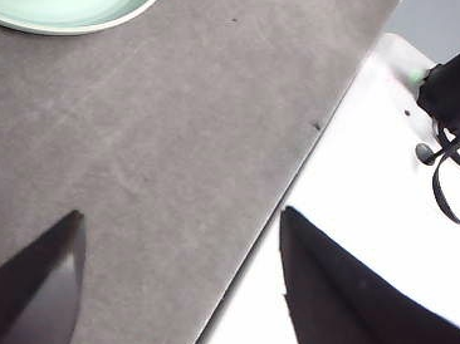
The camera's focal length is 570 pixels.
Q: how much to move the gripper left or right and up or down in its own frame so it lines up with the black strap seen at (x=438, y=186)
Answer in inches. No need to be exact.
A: The sideways and vertical offset from the gripper's axis to the black strap seen at (x=438, y=186) is 8 in right and 6 in down.
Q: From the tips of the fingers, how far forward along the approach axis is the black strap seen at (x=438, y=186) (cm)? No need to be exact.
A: The black strap seen at (x=438, y=186) is 29 cm ahead.
